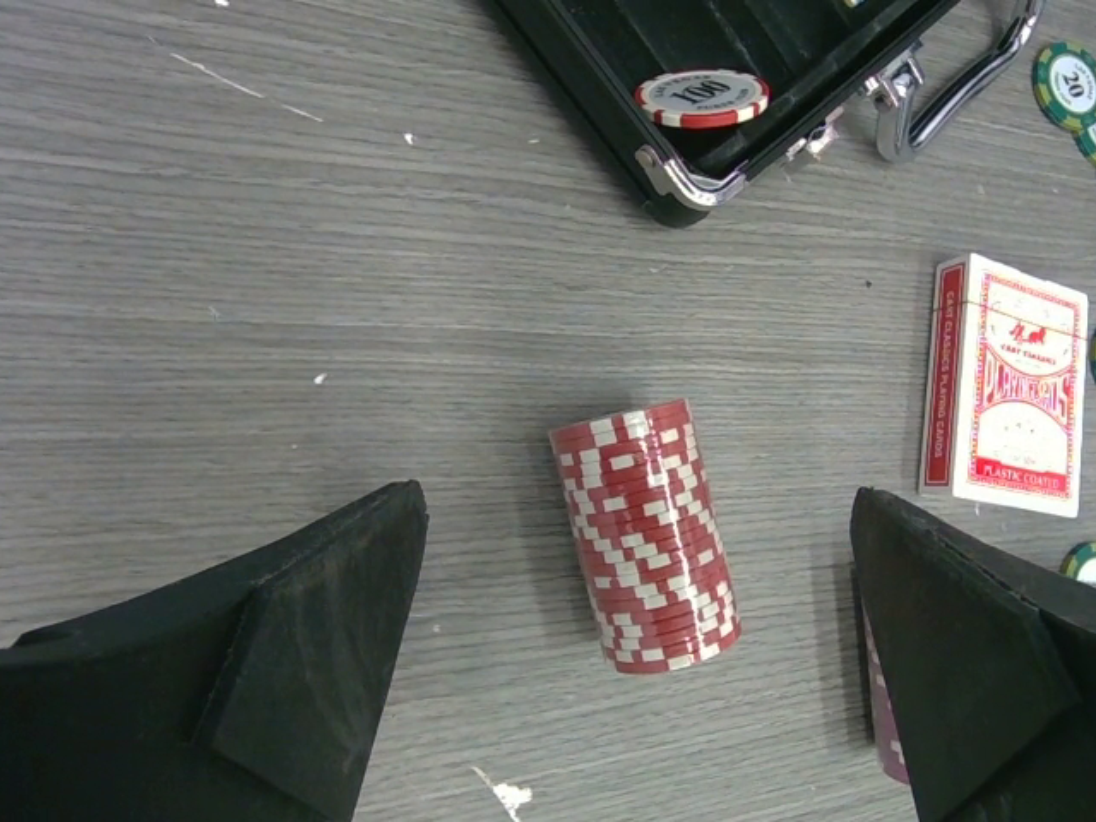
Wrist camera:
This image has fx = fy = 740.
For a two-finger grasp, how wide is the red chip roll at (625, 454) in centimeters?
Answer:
~3.7 cm
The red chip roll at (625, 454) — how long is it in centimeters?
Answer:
~6.7 cm
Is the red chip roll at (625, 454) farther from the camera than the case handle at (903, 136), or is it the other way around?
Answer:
the case handle
